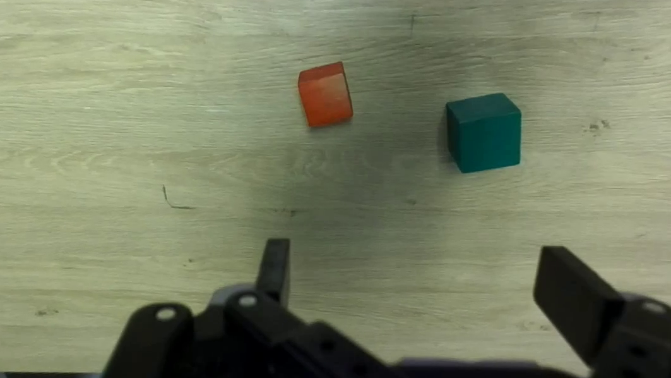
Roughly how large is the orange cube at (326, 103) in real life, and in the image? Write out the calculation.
Actual size ≈ 4.9 cm
Opposite edges: (318, 67), (332, 124)
Size in the image = sqrt((332 - 318)^2 + (124 - 67)^2) = 59 px
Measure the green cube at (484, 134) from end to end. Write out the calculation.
Actual size ≈ 6.5 cm
Opposite edges: (479, 96), (490, 169)
Size in the image = sqrt((490 - 479)^2 + (169 - 96)^2) = 74 px
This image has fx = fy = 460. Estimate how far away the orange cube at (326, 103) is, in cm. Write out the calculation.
Distance from the camera = focal length * actual size / size in the image = 460 * 4.9 / 59 = 38.2 cm
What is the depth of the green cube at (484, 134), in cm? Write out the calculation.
Distance from the camera = focal length * actual size / size in the image = 460 * 6.5 / 74 = 40.4 cm
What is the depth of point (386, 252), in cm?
50.6
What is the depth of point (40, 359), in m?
0.607
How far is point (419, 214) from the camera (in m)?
0.479
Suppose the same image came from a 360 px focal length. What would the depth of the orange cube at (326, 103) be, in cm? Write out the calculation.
Distance from the camera = focal length * actual size / size in the image = 360 * 4.9 / 59 = 29.9 cm
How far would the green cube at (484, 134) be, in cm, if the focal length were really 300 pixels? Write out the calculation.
Distance from the camera = focal length * actual size / size in the image = 300 * 6.5 / 74 = 26.4 cm
